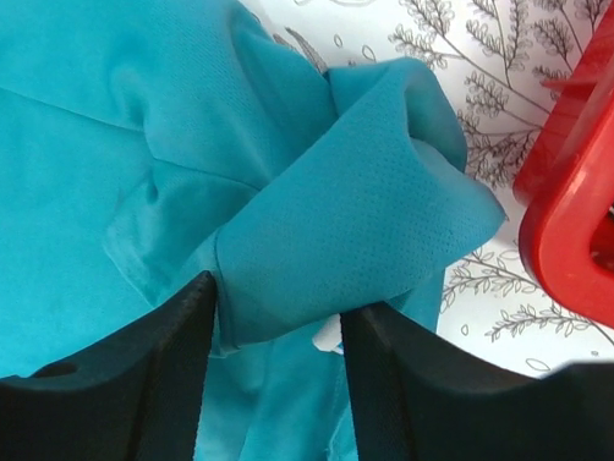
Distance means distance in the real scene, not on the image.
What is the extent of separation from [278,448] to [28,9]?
22.3 cm

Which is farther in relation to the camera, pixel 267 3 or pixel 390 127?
pixel 267 3

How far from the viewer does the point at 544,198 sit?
0.424 ft

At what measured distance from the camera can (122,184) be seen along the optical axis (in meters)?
0.21

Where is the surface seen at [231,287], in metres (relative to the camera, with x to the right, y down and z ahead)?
(-0.022, 0.017, 0.143)

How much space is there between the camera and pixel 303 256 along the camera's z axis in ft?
0.43

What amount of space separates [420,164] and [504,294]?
0.382 ft

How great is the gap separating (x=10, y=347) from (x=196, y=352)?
0.18 m

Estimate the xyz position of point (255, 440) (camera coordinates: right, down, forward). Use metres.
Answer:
(-0.026, 0.104, 0.238)

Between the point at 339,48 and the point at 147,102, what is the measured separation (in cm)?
7.8

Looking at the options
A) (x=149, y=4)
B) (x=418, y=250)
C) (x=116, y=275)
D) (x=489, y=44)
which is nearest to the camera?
(x=418, y=250)

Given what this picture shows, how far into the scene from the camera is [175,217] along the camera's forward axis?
190mm

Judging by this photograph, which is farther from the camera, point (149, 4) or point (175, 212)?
point (175, 212)

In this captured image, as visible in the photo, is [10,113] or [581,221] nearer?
[581,221]

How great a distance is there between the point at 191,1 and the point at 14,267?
15.6 cm

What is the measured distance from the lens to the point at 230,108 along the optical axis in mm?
170

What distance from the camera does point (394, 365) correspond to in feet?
0.27

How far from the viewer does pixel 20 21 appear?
0.18 meters

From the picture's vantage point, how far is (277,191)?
0.14m

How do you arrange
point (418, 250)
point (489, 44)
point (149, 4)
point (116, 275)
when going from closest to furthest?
point (418, 250), point (149, 4), point (489, 44), point (116, 275)

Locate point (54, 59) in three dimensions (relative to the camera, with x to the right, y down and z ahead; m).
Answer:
(-0.102, -0.069, 0.187)

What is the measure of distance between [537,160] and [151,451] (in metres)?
0.16

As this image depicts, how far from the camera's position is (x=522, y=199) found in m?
0.18
